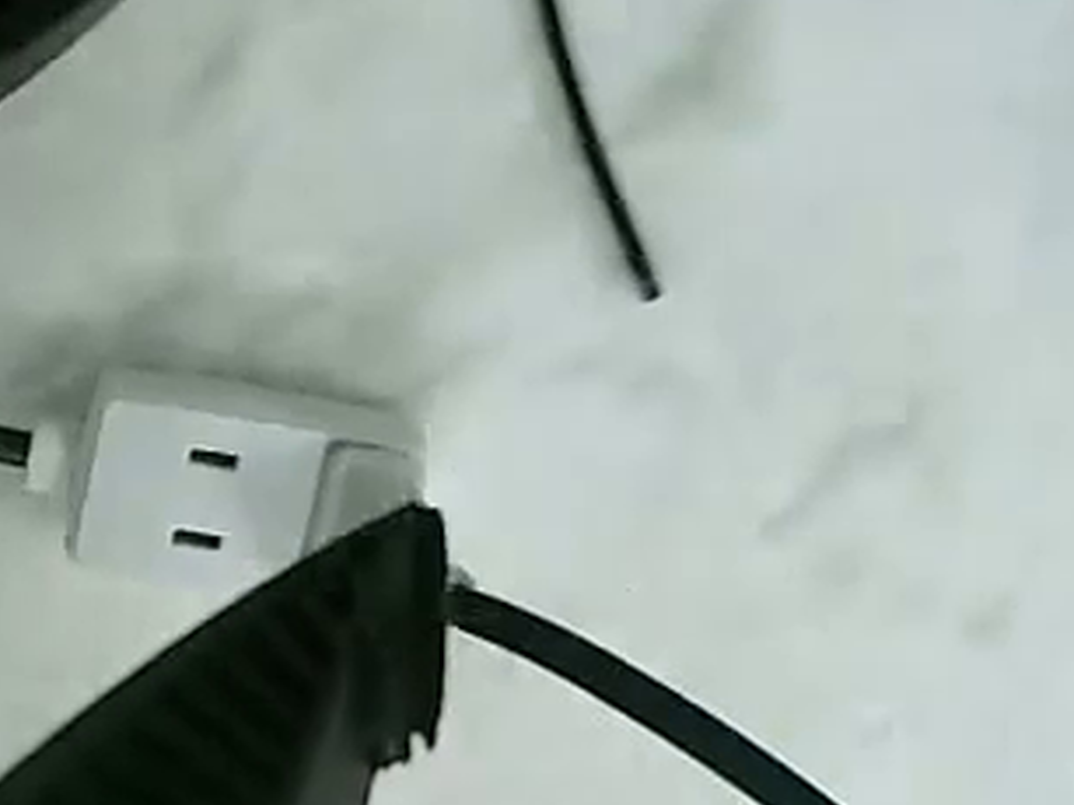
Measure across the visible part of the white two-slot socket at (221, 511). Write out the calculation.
True span ≈ 3.1 cm
Edges: (210, 589), (241, 381)
Span in pixels = √((241 − 210)² + (589 − 381)²) = 210 px
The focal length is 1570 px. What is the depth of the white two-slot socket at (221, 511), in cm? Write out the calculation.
Depth = focal length × true span ÷ span in pixels = 1570 × 3.1 ÷ 210 = 23.2 cm
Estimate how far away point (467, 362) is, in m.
0.23
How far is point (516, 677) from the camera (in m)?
0.24
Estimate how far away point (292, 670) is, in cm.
11.3
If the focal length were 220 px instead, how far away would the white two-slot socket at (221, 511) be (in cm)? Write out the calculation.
Depth = focal length × true span ÷ span in pixels = 220 × 3.1 ÷ 210 = 3.2 cm
